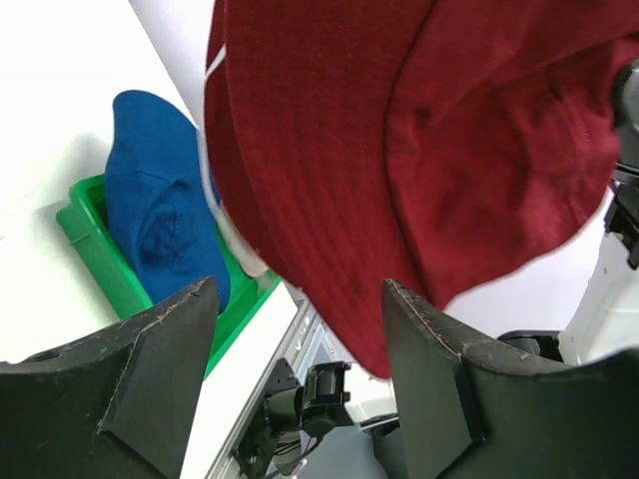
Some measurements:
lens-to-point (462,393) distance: 6.7 centimetres
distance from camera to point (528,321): 68.9 centimetres
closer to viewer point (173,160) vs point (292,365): point (173,160)
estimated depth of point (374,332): 18.6 centimetres
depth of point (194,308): 12.3 centimetres
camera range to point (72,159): 45.4 centimetres
